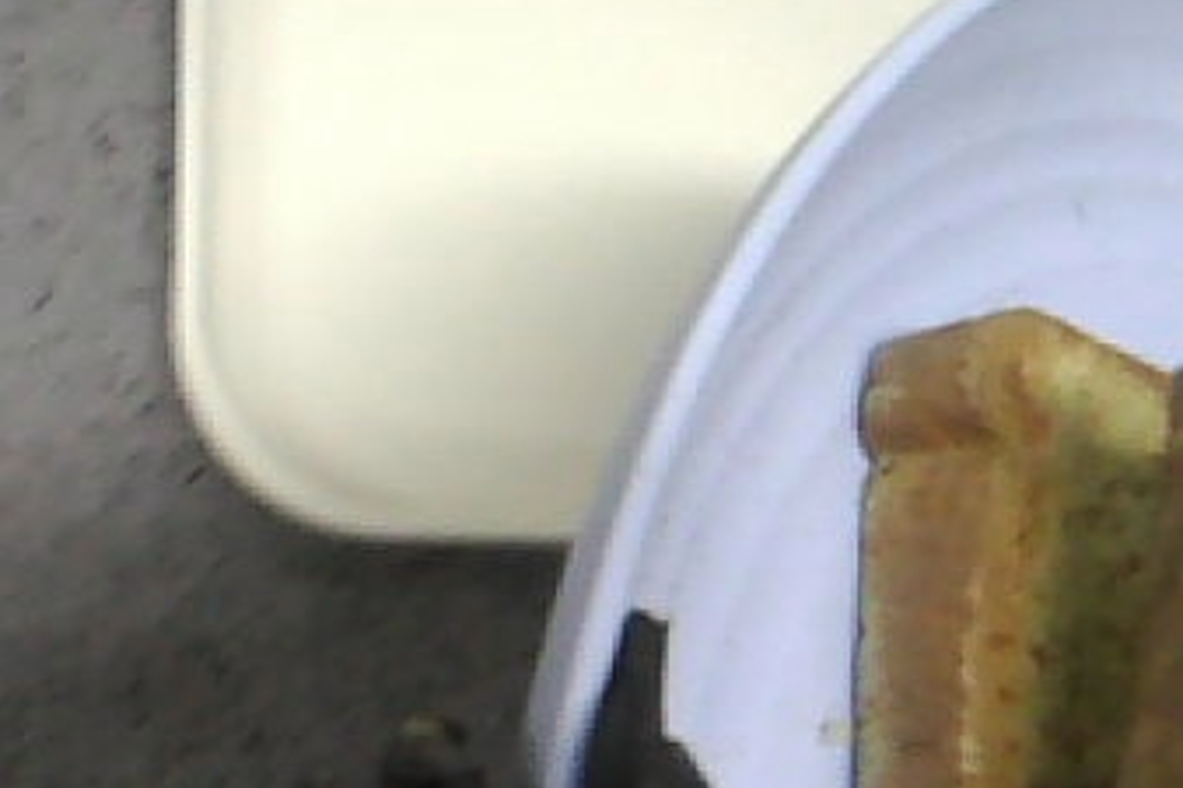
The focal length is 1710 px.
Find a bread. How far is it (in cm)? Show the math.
Position in the image: (1013, 432)
Edge pixels: (859, 697), (1117, 728)
Size in pixels = sqrt((1117 - 859)**2 + (728 - 697)**2) = 260 px
True size ~ 2.6 cm
Distance from the camera = focal length * true size / size in pixels = 1710 * 2.6 / 260 = 17.1 cm
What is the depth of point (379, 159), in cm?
29.7
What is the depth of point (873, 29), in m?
0.35
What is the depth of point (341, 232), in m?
0.29
